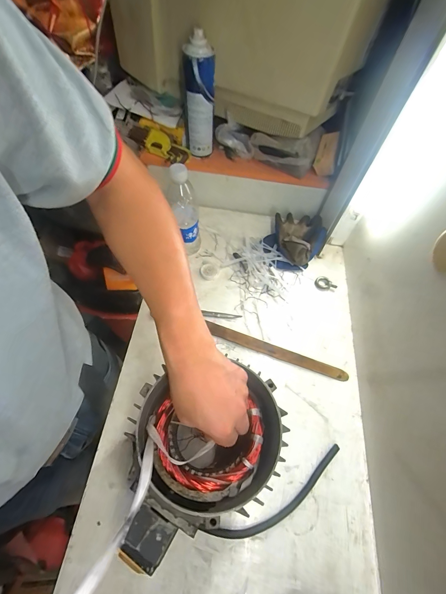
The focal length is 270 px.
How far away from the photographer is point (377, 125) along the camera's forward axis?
526 millimetres

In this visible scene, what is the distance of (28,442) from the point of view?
11.38 inches

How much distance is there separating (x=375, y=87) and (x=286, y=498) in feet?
2.53

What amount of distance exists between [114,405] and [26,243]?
1.155ft

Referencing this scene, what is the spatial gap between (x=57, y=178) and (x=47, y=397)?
23.0cm

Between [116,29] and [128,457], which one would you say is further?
[116,29]

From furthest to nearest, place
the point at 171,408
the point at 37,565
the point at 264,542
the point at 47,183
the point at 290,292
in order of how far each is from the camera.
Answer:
the point at 37,565 > the point at 290,292 > the point at 264,542 > the point at 171,408 > the point at 47,183

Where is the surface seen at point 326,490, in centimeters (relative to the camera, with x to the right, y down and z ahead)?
(17.5, 32.7, 44.5)

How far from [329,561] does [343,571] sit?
0.02m

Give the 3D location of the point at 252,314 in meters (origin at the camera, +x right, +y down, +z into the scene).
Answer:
(0.066, 0.039, 0.607)

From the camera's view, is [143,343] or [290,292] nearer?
[143,343]

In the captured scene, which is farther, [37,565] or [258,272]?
[37,565]

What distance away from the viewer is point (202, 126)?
0.63 meters

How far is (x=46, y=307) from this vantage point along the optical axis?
28.3cm

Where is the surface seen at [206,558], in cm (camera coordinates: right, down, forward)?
(-2.5, 39.4, 39.6)

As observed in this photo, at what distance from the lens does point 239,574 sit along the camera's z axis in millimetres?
388

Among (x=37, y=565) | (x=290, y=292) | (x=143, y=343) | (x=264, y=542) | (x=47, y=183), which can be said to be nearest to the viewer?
(x=47, y=183)

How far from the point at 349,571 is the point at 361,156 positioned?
2.426ft

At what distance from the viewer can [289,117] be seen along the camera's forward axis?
586 mm

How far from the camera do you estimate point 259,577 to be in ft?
1.27

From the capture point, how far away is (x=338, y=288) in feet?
2.11

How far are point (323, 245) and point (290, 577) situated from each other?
0.62 m

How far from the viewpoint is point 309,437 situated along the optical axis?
19.15 inches
